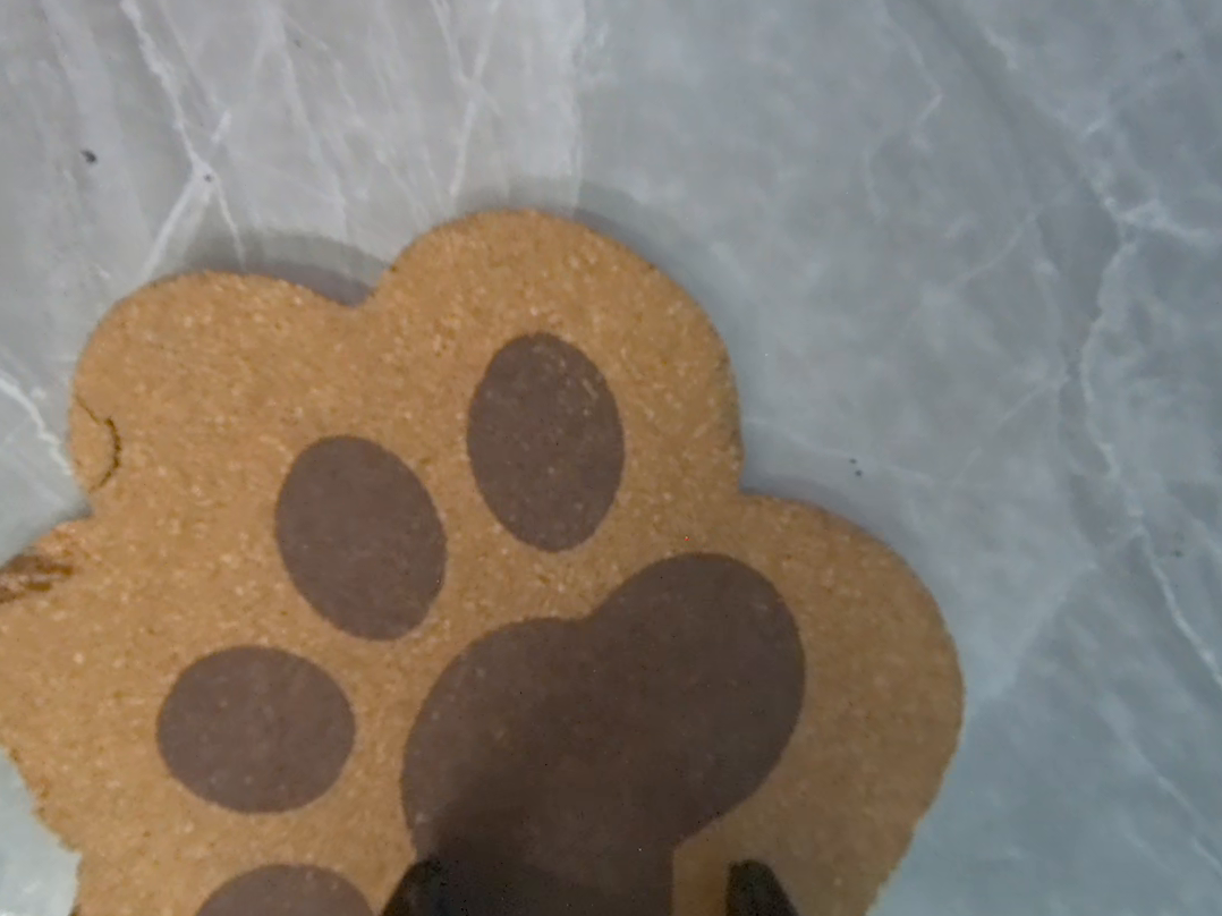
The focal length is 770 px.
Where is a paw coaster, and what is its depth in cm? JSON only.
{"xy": [422, 604], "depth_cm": 10.0}
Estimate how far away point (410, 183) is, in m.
0.102
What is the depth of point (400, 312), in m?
0.099
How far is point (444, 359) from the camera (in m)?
0.100
